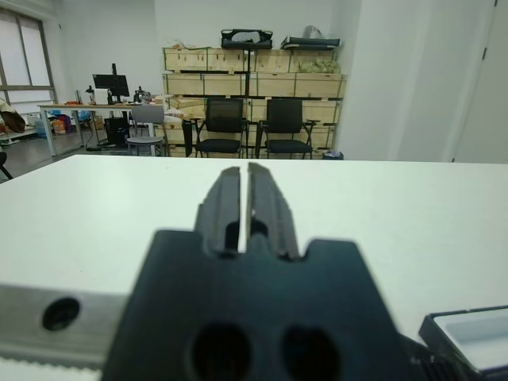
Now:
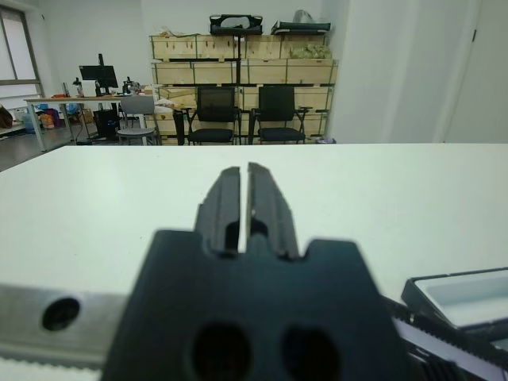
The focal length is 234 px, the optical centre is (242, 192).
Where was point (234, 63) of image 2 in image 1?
[243, 75]
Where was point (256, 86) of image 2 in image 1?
[265, 98]
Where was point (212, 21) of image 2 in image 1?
[223, 35]
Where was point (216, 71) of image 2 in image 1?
[225, 83]
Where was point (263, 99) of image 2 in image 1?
[271, 111]
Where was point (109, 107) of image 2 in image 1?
[120, 115]
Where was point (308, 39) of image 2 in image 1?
[317, 54]
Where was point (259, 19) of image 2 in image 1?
[270, 34]
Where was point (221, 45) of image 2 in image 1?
[231, 58]
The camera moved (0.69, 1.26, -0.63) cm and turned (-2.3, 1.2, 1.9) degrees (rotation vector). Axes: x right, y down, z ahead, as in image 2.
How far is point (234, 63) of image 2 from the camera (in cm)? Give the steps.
In image 1: (243, 75)
Lens distortion: small
Corrected for the turn = (243, 75) rotated by (2.3, -1.2, -1.9) degrees = (234, 63)
Parallax in x = 234 - 234 = 0 px, too small to triangulate
Depth by eye ~ 284.3 cm
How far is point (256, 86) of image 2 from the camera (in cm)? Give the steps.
In image 1: (265, 98)
Lens distortion: small
Corrected for the turn = (265, 98) rotated by (2.3, -1.2, -1.9) degrees = (257, 86)
Parallax in x = 257 - 256 = 1 px, too small to triangulate
Depth by eye ~ 292.4 cm
